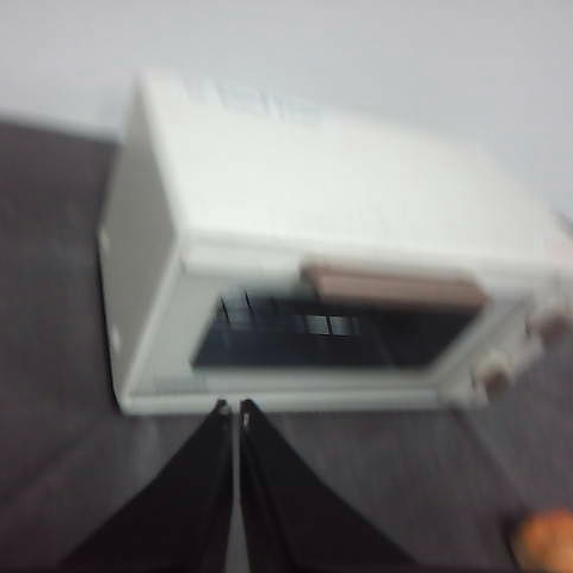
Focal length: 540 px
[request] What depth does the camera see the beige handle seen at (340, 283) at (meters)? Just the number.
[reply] 0.317
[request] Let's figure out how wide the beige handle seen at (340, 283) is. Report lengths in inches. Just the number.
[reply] 0.7
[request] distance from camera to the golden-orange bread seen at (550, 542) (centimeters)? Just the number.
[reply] 42.7
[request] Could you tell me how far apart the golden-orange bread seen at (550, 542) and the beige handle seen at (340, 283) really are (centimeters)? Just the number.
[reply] 29.7
